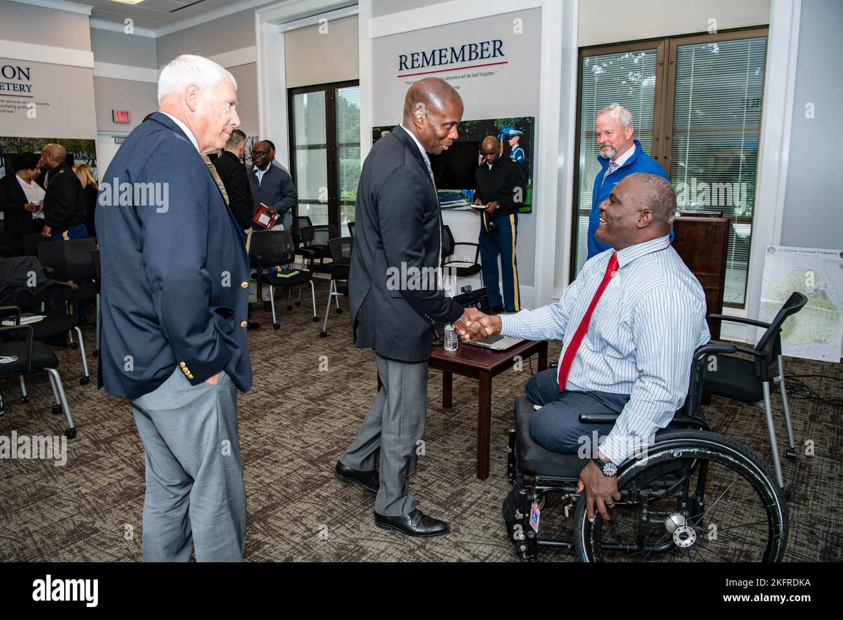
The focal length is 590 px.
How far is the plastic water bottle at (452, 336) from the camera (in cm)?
322.1
